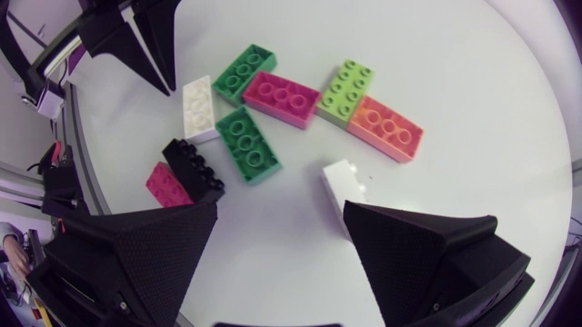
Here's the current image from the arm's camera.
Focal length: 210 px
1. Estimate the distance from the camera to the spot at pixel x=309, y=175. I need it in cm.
Somewhere near 17.5 cm.
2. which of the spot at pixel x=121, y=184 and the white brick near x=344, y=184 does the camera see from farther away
the spot at pixel x=121, y=184
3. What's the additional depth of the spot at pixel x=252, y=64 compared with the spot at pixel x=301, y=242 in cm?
About 2.6 cm further away.
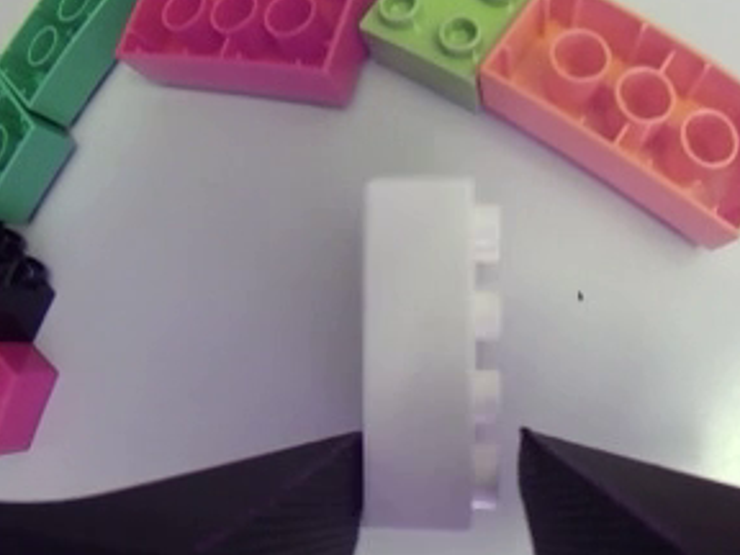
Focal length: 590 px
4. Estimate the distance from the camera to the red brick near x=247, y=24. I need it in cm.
Somewhere near 12.8 cm.
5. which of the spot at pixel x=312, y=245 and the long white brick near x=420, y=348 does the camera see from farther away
the spot at pixel x=312, y=245
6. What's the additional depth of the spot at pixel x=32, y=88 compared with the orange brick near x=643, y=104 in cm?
About 4.1 cm further away.
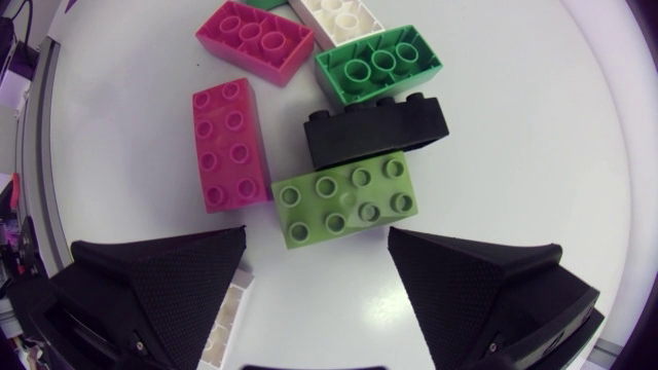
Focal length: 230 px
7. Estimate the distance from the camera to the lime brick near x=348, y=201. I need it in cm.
Somewhere near 10.1 cm.
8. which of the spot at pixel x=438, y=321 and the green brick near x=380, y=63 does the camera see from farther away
the green brick near x=380, y=63
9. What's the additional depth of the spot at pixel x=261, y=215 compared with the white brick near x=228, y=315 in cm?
About 2.6 cm further away.
